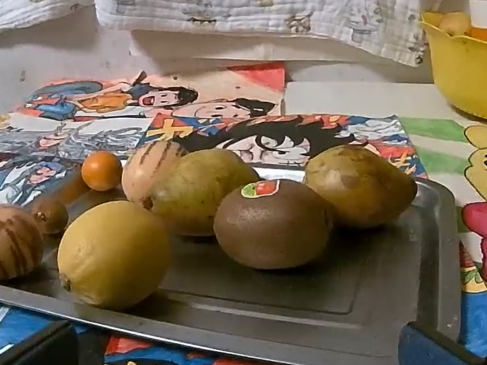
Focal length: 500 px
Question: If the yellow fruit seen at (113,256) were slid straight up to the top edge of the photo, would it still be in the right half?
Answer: no

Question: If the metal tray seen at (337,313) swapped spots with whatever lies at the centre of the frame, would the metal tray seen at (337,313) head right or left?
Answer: left

